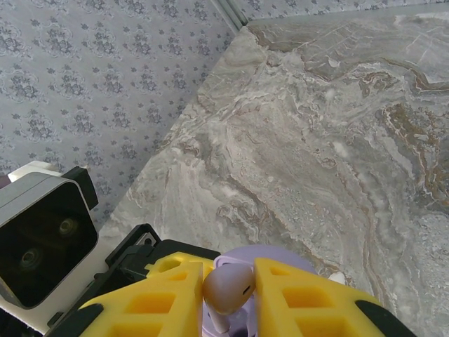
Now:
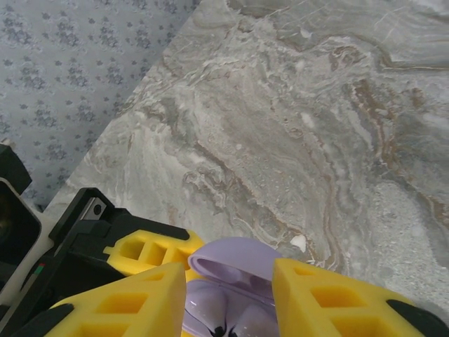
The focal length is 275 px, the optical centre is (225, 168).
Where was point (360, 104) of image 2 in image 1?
[397, 130]
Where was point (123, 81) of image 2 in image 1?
[162, 120]
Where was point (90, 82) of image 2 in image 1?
[132, 123]
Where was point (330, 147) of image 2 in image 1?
[366, 177]
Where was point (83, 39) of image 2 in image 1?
[126, 86]
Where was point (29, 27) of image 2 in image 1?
[82, 80]
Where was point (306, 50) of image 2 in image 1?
[335, 79]
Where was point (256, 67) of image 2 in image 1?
[285, 99]
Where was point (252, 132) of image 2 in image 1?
[283, 163]
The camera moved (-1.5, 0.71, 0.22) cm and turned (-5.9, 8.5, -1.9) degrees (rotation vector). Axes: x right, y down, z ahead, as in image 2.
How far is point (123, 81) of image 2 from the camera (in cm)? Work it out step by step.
In image 1: (162, 120)
Lens distortion: small
With the camera's turn undone = (162, 120) rotated by (5.9, -8.5, 1.9) degrees = (117, 84)
Shift in x = 117 - 123 = -6 px, too small to triangulate
Depth by eye ~ 69.5 cm
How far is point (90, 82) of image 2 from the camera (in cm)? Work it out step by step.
In image 1: (132, 123)
Lens distortion: small
With the camera's turn undone = (132, 123) rotated by (5.9, -8.5, 1.9) degrees = (83, 85)
Shift in x = 83 - 90 = -7 px, too small to triangulate
Depth by eye ~ 64.0 cm
